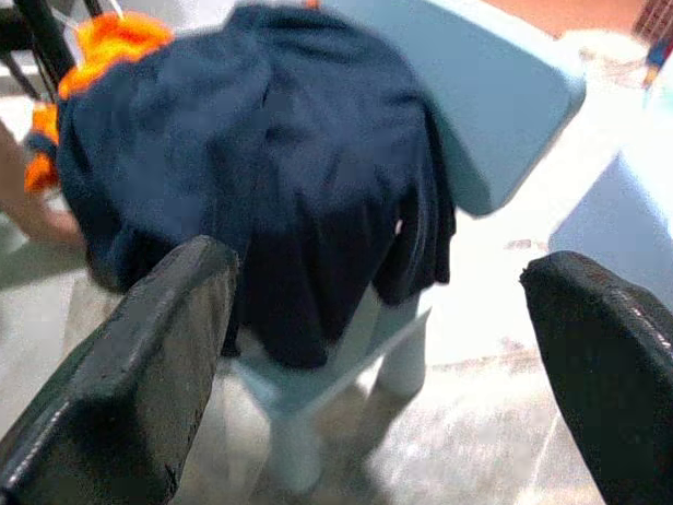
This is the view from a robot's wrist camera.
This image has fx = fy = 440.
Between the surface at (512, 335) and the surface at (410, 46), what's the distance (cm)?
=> 65.7 centimetres
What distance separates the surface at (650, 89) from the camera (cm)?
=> 137.9 centimetres
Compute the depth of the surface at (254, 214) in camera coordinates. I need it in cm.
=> 29.4 centimetres
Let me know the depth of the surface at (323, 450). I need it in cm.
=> 76.6 centimetres
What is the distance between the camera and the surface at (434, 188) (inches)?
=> 16.4 inches
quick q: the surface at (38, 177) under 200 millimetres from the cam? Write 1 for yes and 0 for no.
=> 0
